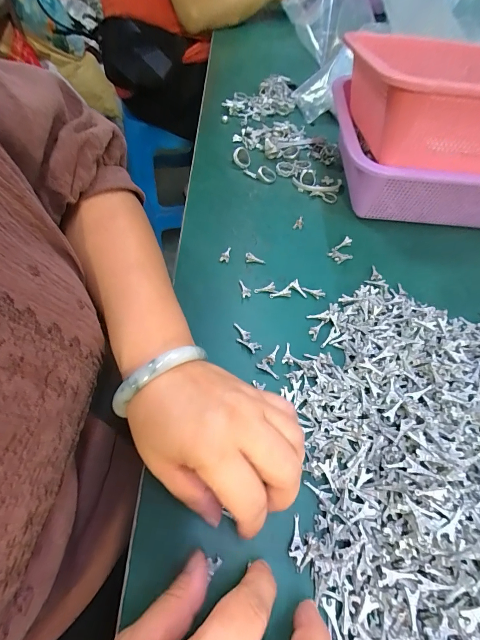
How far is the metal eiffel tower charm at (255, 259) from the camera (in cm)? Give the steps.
Edges: (245, 260), (264, 261)
Actual size ≈ 2.0 cm
Size in pixels = √((264 - 245)² + (261 - 260)²) = 19 px
Focal length ≈ 320 px
Depth = focal length × actual size / size in pixels = 320 × 2.0 / 19 = 33.7 cm
